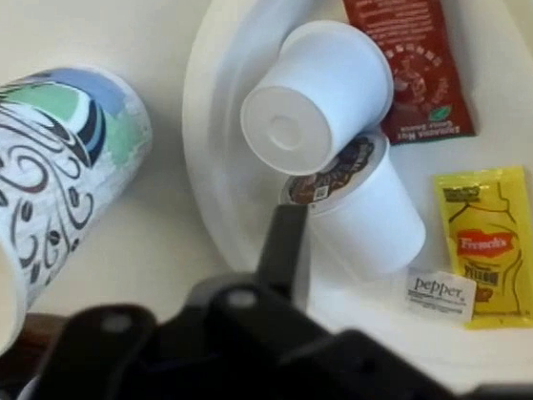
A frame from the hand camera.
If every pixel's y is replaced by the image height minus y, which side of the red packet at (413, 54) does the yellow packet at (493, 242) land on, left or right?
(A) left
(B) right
B
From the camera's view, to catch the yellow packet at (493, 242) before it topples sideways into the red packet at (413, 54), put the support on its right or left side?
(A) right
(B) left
B
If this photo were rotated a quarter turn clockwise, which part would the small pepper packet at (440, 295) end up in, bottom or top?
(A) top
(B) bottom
B
